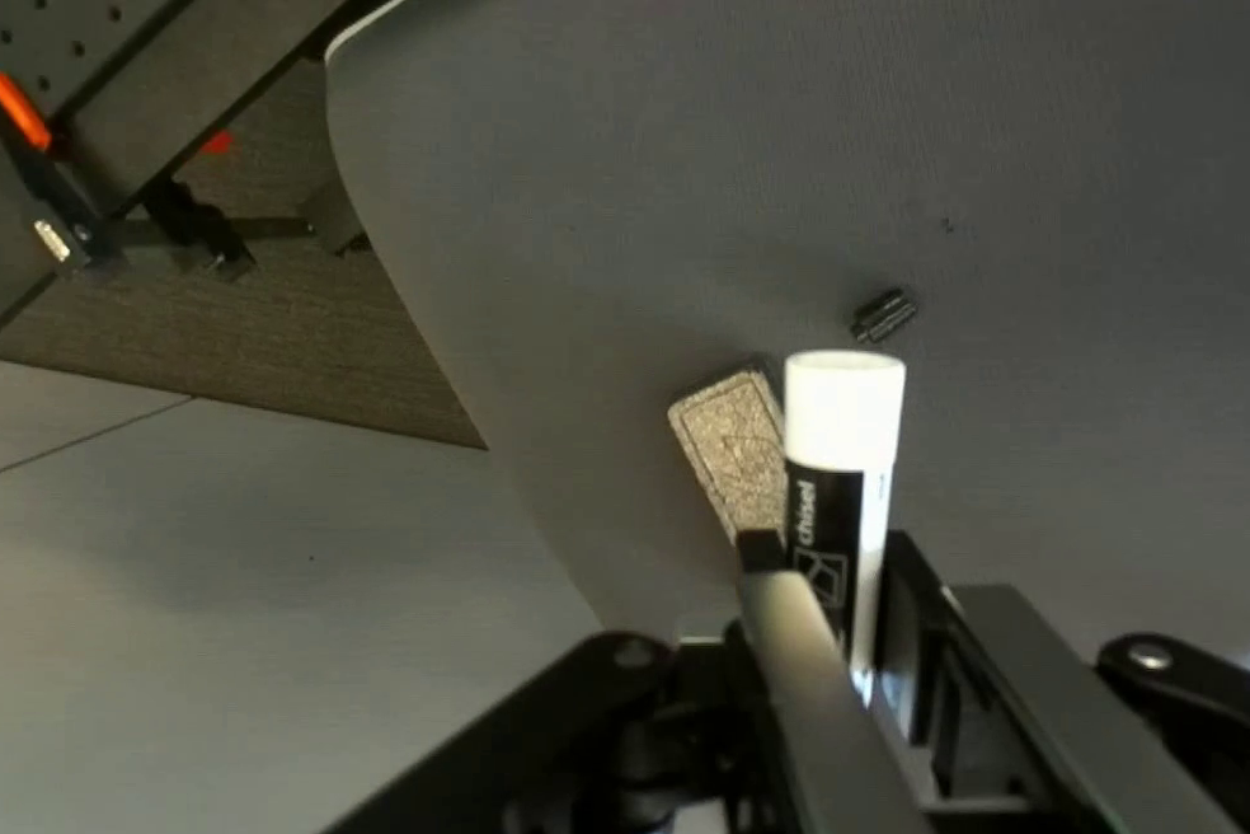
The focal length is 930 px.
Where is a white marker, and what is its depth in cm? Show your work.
Location: (842, 383)
Edges: (787, 516), (886, 527)
Apparent size = √((886 − 787)² + (527 − 516)²) = 100 px
Actual size ≈ 1.6 cm
Depth = focal length × actual size / apparent size = 930 × 1.6 / 100 = 14.9 cm
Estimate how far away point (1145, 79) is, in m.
0.39
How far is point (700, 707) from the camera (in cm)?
11.7
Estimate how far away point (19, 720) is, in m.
0.60
